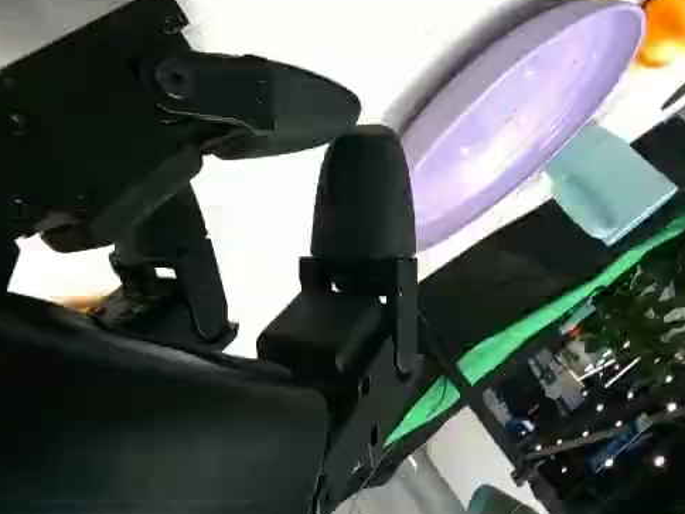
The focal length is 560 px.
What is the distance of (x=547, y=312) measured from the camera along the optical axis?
1034 mm

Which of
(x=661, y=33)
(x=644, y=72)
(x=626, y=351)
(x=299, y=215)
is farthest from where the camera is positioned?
(x=626, y=351)

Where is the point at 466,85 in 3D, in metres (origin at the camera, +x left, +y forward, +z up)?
(-0.057, 0.255, 0.079)

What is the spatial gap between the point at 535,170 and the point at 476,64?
0.181 metres

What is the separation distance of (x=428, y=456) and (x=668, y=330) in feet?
11.628

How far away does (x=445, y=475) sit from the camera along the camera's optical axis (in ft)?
6.028

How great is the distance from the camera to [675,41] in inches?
13.86

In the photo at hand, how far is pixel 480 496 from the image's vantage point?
1.486 meters

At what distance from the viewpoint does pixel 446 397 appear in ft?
3.181

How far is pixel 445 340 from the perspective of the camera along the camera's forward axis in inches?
37.73

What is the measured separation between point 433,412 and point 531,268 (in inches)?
12.38

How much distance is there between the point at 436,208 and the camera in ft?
1.296

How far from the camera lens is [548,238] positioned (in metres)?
1.027

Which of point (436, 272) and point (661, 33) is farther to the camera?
point (436, 272)

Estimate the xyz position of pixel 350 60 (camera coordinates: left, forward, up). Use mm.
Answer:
(-3, 213, 76)

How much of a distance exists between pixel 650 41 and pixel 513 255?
2.251 feet

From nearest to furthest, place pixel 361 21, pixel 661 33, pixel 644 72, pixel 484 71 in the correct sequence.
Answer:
1. pixel 361 21
2. pixel 484 71
3. pixel 661 33
4. pixel 644 72

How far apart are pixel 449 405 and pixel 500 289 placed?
0.229 m

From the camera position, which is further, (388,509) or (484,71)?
(388,509)

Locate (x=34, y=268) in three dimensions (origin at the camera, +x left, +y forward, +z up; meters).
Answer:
(0.110, 0.197, -0.004)

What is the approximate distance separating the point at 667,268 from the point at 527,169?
4538mm

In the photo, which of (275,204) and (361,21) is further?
(275,204)

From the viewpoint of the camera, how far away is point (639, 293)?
443.6 centimetres
